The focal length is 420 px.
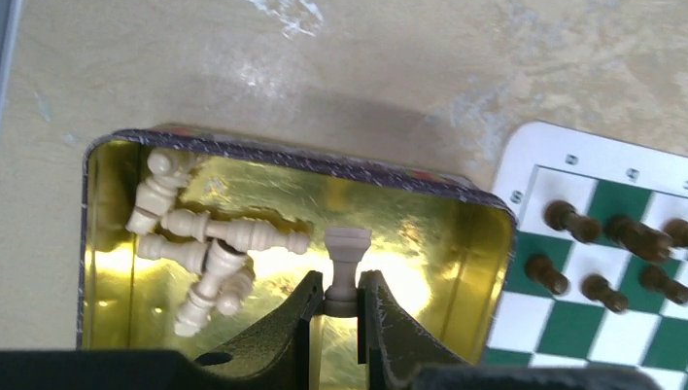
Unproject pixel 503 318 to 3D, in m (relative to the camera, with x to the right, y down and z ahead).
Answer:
(0.094, 0.072, 0.237)

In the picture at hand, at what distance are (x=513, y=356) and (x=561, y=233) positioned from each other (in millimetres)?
80

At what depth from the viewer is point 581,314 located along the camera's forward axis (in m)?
0.238

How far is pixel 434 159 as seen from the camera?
0.214m

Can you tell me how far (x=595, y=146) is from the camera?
8.47 inches

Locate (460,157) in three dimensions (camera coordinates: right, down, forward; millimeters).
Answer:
(61, -20, 214)

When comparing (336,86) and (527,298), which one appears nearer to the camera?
(336,86)

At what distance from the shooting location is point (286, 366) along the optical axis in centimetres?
7.0

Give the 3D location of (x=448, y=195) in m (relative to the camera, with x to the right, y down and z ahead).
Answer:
(0.043, 0.000, 0.169)

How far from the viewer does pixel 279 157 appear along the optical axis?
0.539 ft

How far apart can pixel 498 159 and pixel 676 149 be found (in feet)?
0.337

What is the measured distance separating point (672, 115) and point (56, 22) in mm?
306

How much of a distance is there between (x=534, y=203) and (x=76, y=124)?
0.233 metres

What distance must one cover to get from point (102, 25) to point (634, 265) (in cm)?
30.4

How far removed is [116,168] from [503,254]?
6.49 inches

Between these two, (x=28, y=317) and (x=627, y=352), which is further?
(x=627, y=352)

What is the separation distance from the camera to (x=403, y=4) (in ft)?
0.645

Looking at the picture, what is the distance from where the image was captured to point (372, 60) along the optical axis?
20.2 cm

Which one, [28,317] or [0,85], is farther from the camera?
[28,317]

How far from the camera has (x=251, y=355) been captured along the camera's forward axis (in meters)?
0.074

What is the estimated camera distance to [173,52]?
0.198 meters

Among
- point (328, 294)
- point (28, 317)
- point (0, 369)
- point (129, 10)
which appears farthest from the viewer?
point (28, 317)

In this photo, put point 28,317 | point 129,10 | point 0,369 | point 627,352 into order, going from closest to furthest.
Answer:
point 0,369 → point 129,10 → point 28,317 → point 627,352
